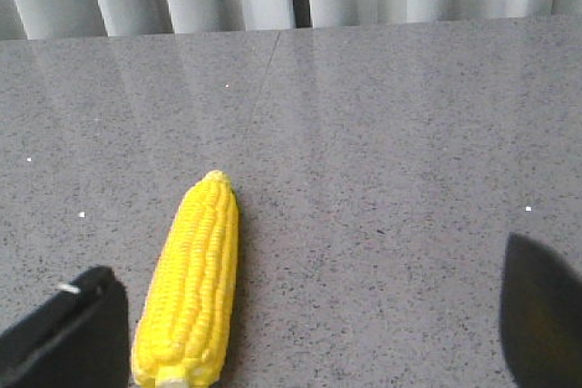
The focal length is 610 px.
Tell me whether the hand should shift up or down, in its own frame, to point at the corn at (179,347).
down
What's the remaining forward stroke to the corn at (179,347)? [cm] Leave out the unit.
16
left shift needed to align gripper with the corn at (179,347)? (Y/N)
Y.
